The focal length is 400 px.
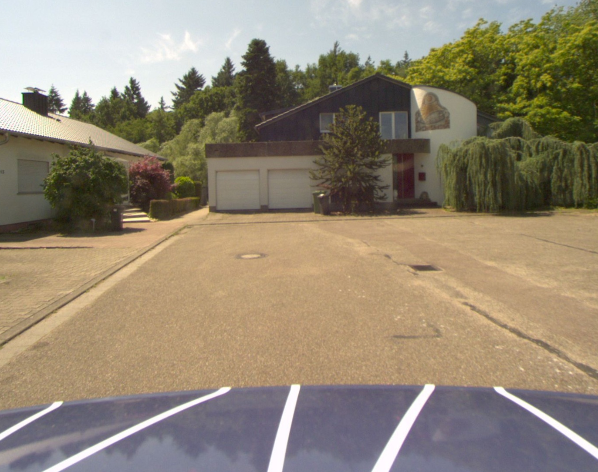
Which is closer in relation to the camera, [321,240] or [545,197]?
[321,240]

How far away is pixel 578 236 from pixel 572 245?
5.80 feet

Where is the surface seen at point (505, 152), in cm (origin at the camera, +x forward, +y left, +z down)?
(1575, -834, -339)

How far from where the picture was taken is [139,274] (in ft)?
26.3

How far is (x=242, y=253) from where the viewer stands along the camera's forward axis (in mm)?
9986

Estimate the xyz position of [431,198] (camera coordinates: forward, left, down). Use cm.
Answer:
(2097, -702, -204)

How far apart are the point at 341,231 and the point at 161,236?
6150 mm

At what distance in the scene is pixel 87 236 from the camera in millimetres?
13531

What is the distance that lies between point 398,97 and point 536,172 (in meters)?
7.91

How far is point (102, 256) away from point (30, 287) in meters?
2.95

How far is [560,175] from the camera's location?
1787 centimetres

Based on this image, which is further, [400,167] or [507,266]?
[400,167]

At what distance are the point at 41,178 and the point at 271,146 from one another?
33.8 ft

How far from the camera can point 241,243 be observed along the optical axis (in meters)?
11.7

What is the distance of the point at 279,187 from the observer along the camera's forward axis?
2067cm

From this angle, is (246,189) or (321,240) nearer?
(321,240)

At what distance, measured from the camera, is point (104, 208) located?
13846 mm

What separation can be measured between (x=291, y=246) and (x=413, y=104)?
14387 millimetres

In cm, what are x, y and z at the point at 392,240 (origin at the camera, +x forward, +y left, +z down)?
(1154, -271, 9)

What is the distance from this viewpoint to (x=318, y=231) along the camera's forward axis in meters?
13.9

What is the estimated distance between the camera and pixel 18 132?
14.0 meters

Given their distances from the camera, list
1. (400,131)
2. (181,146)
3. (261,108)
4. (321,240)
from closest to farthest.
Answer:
1. (321,240)
2. (400,131)
3. (261,108)
4. (181,146)

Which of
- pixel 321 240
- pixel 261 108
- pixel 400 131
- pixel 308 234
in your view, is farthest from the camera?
pixel 261 108
